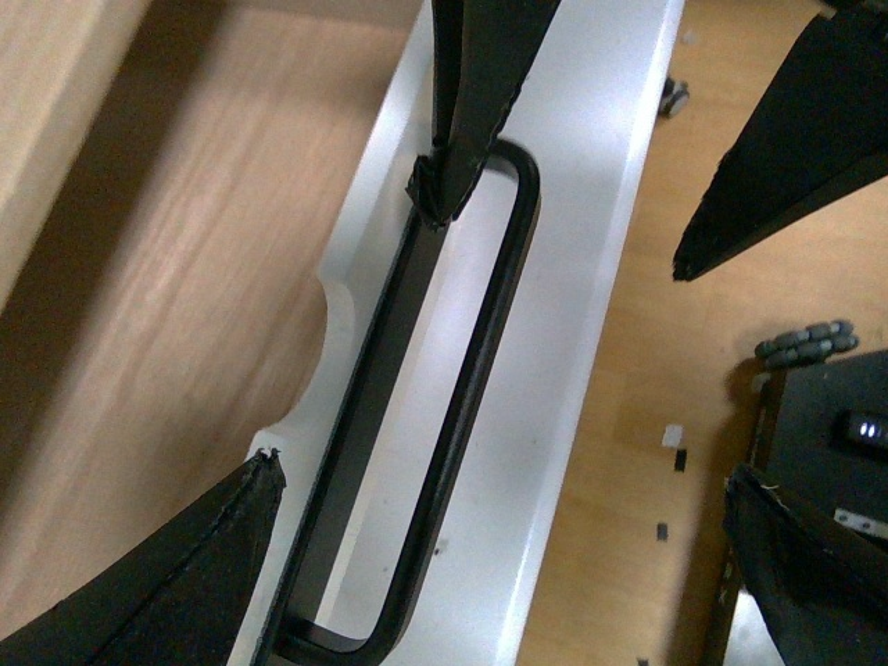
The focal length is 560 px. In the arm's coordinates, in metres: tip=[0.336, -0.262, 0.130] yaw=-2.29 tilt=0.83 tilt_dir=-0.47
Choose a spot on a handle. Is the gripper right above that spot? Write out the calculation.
Handle: at (468, 403)
Where the gripper would land: (554, 486)
Offset right in the image ≈ -0.014 m
Offset up in the image ≈ 0.019 m
Image right, in the arm's axes = (cos(yaw), sin(yaw)) = (cos(-2.29), sin(-2.29)) = (-0.659, -0.752)
Image up, in the arm's axes = (-sin(yaw), cos(yaw)) = (0.752, -0.659)
Move = offset right × image right + offset up × image up = -0.014 × (-0.659, -0.752) + 0.019 × (0.752, -0.659) = (0.024, -0.002) m
Target = tip + move = (0.336, -0.262) + (0.024, -0.002) = (0.360, -0.264) m
Distance to move = √(0.024² + (-0.002)²) = 0.024 m
Lined up (within 0.02 m)? 0.024 ≥ 0.02, so no
